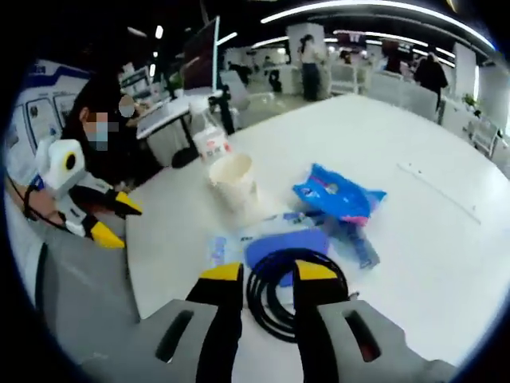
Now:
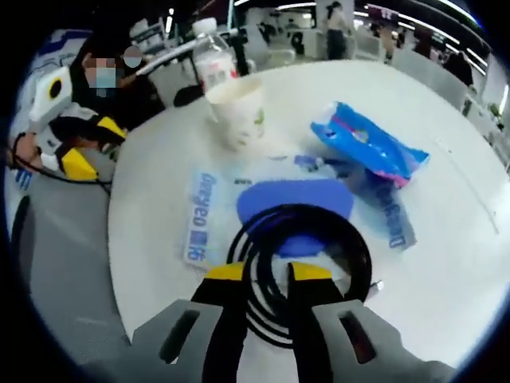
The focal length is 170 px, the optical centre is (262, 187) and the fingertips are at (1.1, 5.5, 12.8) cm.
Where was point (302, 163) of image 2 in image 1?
[289, 218]
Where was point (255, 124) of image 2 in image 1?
[250, 194]
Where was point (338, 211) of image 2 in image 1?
[318, 250]
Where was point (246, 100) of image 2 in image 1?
[243, 178]
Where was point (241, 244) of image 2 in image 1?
[252, 283]
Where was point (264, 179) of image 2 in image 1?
[262, 234]
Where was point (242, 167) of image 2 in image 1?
[244, 227]
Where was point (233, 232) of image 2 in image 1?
[246, 275]
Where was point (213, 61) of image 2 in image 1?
[210, 139]
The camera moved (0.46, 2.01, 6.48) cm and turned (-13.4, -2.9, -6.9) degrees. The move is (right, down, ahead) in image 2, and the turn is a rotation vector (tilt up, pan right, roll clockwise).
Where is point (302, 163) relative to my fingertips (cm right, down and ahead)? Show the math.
Match in image 1: (289, 218)
Lens distortion: too large to triangulate
Estimated depth ≈ 18.2 cm
Right of the camera = (x - centre x) * depth / focal length = (302 - 262) * 18.2 / 170 = 4.3 cm
Down from the camera = (y - centre y) * depth / focal length = (163 - 187) * 18.2 / 170 = -2.6 cm
From the fingertips = (right, down, depth) - fingertips = (4.3, -2.6, 18.2) - (1.1, 5.5, 12.8) = (3.2, -8.1, 5.4) cm
If I closed now, would that point be between the fingertips? no
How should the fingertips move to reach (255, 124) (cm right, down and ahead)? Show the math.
Match in image 1: (250, 194)
Lens distortion: too large to triangulate
Estimated depth ≈ 18.2 cm
Right of the camera ≈ -0.9 cm
Down from the camera ≈ -7.0 cm
From the fingertips = (right, down, depth) - fingertips = (-0.9, -7.0, 18.2) - (1.1, 5.5, 12.8) = (-2.0, -12.5, 5.4) cm
If I closed now, would that point be between the fingertips? no
